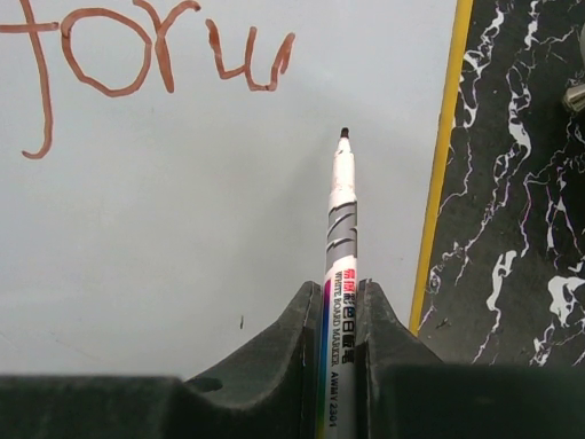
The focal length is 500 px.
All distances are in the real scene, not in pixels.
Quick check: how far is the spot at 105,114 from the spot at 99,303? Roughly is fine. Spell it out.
eleven centimetres
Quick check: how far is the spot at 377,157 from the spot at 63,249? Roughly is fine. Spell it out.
fifteen centimetres
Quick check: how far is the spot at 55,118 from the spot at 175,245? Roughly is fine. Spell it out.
seven centimetres
